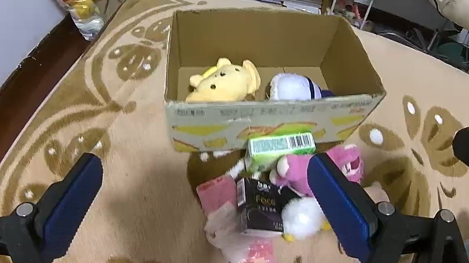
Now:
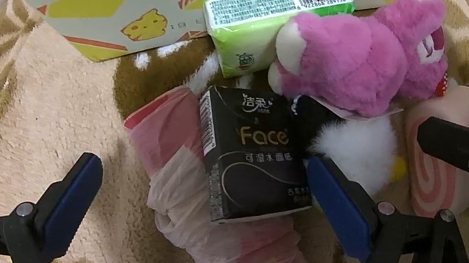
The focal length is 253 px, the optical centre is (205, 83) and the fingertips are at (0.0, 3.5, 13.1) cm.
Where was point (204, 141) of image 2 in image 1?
[238, 200]
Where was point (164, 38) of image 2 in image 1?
[221, 148]
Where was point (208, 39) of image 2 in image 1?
[241, 152]
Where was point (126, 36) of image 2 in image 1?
[204, 144]
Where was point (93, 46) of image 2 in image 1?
[183, 145]
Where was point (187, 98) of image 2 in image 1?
[231, 180]
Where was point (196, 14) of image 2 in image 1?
[242, 142]
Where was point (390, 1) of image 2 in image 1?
[342, 138]
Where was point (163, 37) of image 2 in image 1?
[221, 147]
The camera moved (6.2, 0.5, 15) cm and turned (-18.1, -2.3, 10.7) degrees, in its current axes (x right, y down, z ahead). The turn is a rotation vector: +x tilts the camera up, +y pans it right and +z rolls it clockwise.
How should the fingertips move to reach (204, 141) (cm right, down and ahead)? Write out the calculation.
In image 1: (238, 200)
Lens distortion: too large to triangulate
Depth ≈ 11.9 cm
Right of the camera = (x − centre x) × depth ÷ focal length = (204 − 205) × 11.9 ÷ 253 = 0.0 cm
Down from the camera = (y − centre y) × depth ÷ focal length = (141 − 83) × 11.9 ÷ 253 = 2.7 cm
From the fingertips = (right, down, depth) − fingertips = (0.0, 2.7, 11.9) − (0.0, 3.5, 13.1) = (0.0, -0.8, -1.2) cm
Is that point where the fingertips would close? yes
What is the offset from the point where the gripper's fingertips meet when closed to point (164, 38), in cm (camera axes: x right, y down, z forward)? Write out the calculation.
In image 1: (221, 148)
Lens distortion: small
Without the rotation = (221, 148) rotated by (18.1, 2.3, -10.7) degrees = (235, 62)
Shift in x = 235 − 164 = 71 px
Pixels from centre = 235 − 205 = 30 px
Depth = (focal length × move right − pixels from centre × move ahead) ÷ shift = (253 × 6.2 − 30 × 15) ÷ 71 = (1568.6 − 450) ÷ 71 = 1118.6 ÷ 71 = 15.8 cm
Right of the camera = (x − centre x) × depth ÷ focal length = (164 − 205) × 15.8 ÷ 253 = -2.6 cm
Down from the camera = (y − centre y) × depth ÷ focal length = (38 − 83) × 15.8 ÷ 253 = -2.8 cm
From the fingertips = (right, down, depth) − fingertips = (-2.6, -2.8, 15.8) − (0.0, 3.5, 13.1) = (-2.6, -6.3, 2.7) cm
Is that point where the fingertips would close? no
